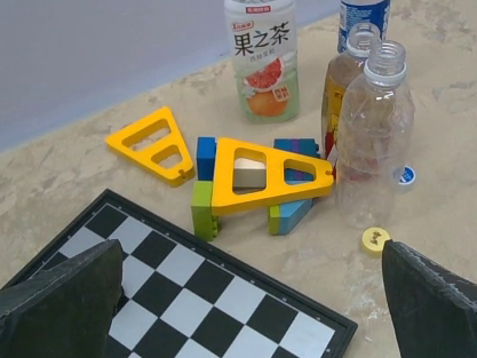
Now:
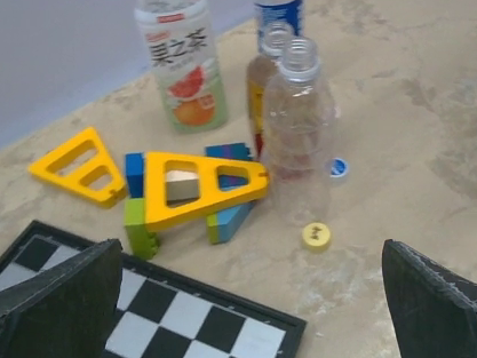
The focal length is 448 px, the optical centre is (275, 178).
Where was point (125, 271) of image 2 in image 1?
[185, 250]
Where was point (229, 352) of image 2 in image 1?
[278, 342]
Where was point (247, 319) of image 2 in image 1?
[299, 313]
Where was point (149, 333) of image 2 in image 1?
[203, 312]
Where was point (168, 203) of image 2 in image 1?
[234, 189]
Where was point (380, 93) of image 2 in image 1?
[456, 104]
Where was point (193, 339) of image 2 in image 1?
[245, 324]
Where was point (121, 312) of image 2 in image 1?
[179, 288]
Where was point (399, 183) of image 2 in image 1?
[467, 199]
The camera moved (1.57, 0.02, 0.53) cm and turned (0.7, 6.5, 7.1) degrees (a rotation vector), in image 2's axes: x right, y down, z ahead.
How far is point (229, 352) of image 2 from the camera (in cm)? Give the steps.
Match in image 1: (278, 342)
Lens distortion: small
With the camera's turn undone = (278, 342) rotated by (-0.7, -6.5, -7.1) degrees = (248, 350)
Disparity in x = 248 − 229 = 19 px
Pixels from centre = 248 − 275 = -27 px
Depth = (focal length × move right − pixels from centre × move ahead) ÷ disparity = (448 × 1.57 − (-27) × 0.53) ÷ 19 = (703.36 − (-14.31)) ÷ 19 = 717.67 ÷ 19 = 37.8 cm
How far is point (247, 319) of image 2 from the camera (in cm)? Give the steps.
Match in image 1: (299, 313)
Lens distortion: small
With the camera's turn undone = (299, 313) rotated by (-0.7, -6.5, -7.1) degrees = (265, 318)
Disparity in x = 265 − 247 = 18 px
Pixels from centre = 265 − 275 = -10 px
Depth = (focal length × move right − pixels from centre × move ahead) ÷ disparity = (448 × 1.57 − (-10) × 0.53) ÷ 18 = (703.36 − (-5.3)) ÷ 18 = 708.66 ÷ 18 = 39.4 cm
